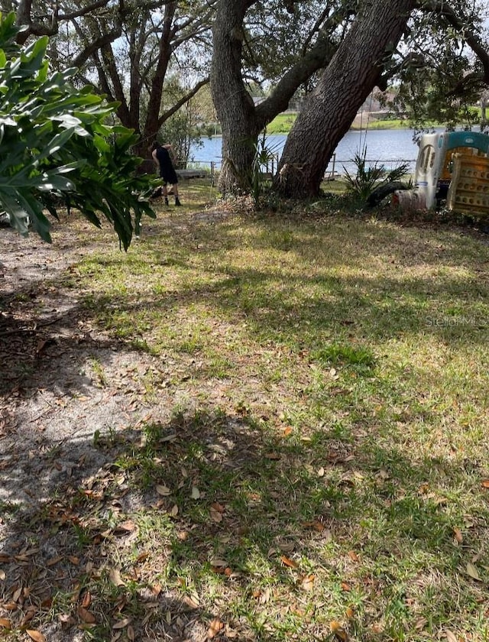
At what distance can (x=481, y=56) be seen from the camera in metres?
11.3

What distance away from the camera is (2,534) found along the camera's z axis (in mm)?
2354

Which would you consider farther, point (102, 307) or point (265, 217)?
point (265, 217)

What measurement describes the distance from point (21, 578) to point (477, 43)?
12.9m

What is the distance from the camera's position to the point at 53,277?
20.0 feet

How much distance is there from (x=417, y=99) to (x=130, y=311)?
13028 mm

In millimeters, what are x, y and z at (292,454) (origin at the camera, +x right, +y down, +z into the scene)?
(280, 782, 2887)

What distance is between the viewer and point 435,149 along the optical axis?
29.6 ft

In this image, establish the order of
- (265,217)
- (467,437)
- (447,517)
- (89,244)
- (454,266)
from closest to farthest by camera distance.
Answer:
(447,517)
(467,437)
(454,266)
(89,244)
(265,217)

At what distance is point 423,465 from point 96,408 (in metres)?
2.09

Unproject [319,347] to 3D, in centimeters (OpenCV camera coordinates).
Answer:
(63, 22, 411)

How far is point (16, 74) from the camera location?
2900 millimetres

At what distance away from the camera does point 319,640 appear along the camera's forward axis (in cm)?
188

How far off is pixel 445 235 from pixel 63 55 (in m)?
17.6

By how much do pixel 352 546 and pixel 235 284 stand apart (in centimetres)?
379

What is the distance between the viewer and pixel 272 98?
38.5 feet

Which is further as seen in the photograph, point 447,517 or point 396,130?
point 396,130

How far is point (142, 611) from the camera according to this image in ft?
6.59

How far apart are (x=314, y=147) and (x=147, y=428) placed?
26.6 feet

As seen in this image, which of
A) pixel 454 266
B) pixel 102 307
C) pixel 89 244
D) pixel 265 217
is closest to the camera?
pixel 102 307

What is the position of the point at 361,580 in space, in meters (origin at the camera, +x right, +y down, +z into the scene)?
(0.50, 1.11, 2.10)

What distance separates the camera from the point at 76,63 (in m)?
13.5

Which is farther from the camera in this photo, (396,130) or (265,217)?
(396,130)
